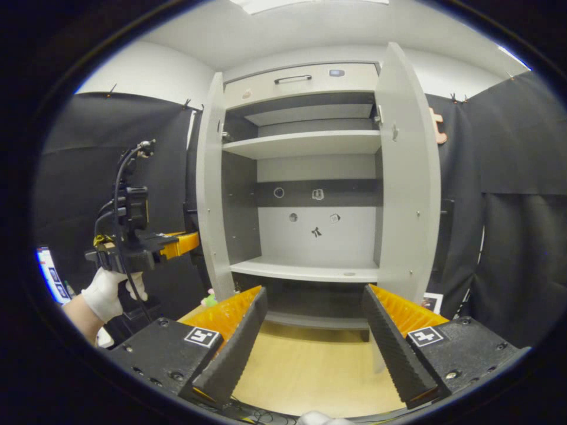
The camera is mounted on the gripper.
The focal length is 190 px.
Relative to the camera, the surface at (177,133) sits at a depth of 1.062 m.
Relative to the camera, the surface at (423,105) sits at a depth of 0.154 m.
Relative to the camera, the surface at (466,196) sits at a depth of 0.704 m.
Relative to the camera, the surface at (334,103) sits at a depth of 0.520 m.
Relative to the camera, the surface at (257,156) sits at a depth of 0.768 m.
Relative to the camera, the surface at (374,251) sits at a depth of 0.730 m.
